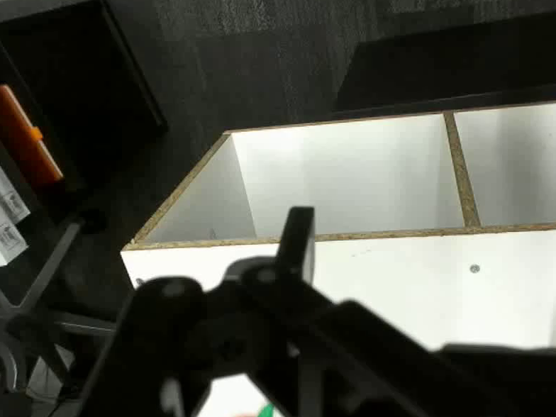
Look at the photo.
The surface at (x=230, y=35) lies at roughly one thousand one hundred forty millimetres from the camera.
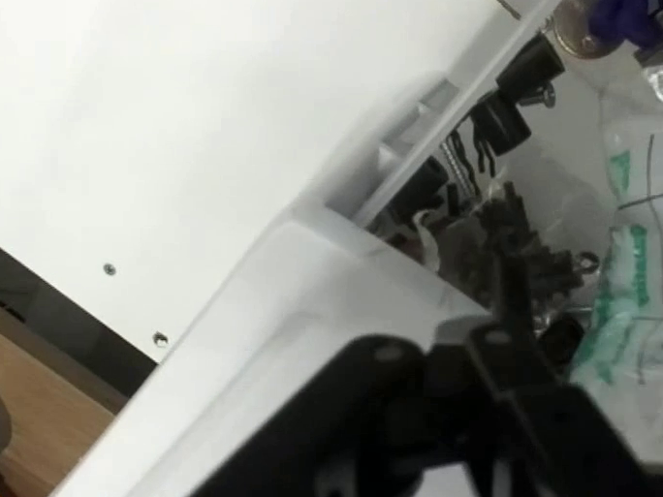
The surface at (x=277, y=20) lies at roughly three hundred nineteen millimetres from the camera.
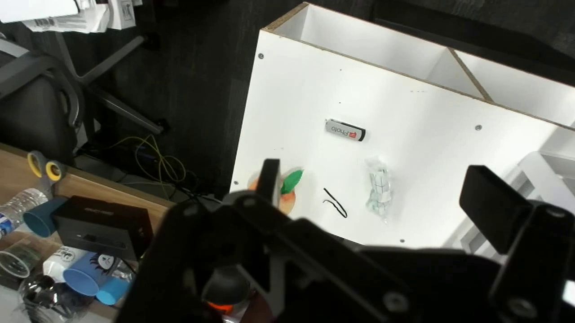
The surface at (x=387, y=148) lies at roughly four hundred thirty-five millimetres from the camera.
